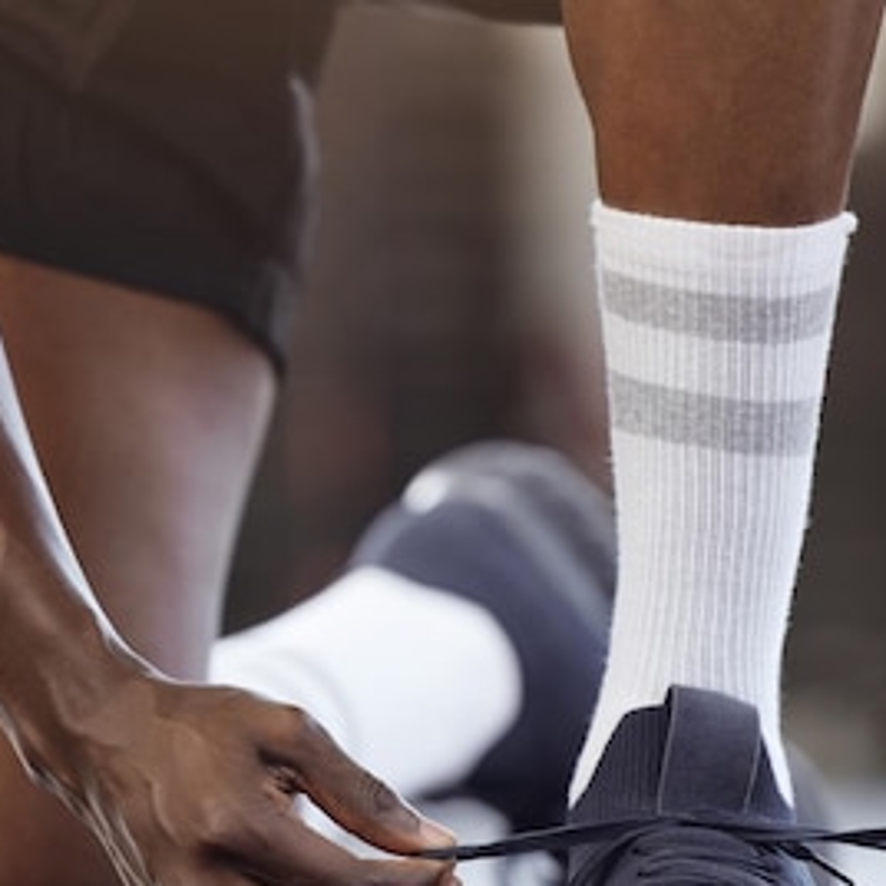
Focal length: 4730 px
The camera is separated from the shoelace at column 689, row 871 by 1.6 meters.
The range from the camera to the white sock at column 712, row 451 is 1.7 meters.
